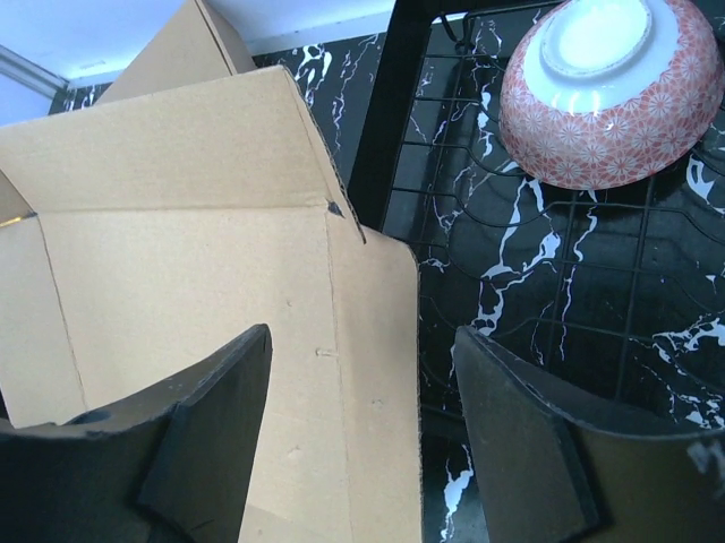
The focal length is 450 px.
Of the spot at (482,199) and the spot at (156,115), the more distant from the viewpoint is the spot at (482,199).
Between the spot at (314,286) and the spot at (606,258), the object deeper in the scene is the spot at (606,258).
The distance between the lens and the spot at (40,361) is 34.1 cm.
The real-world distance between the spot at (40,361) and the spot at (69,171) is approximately 17.4 cm.
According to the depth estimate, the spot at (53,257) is 31.4 cm from the camera.
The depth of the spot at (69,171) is 25.5 cm.
